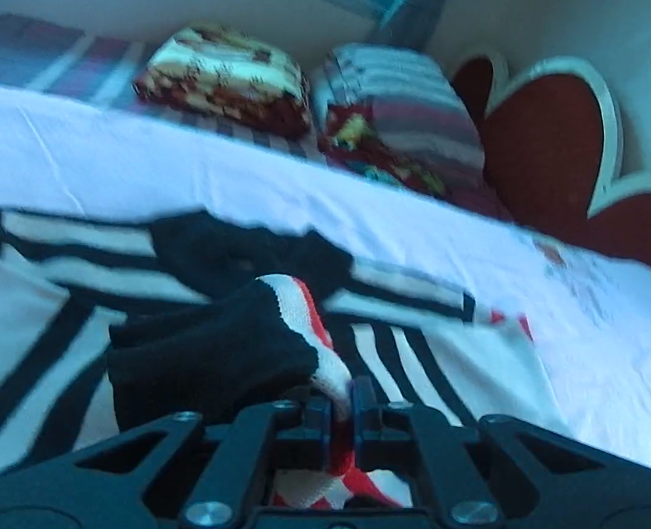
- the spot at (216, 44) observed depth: 1.34 m
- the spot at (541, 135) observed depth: 1.42 m
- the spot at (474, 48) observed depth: 1.80 m
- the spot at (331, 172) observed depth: 0.52 m
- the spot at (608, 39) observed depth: 1.24 m
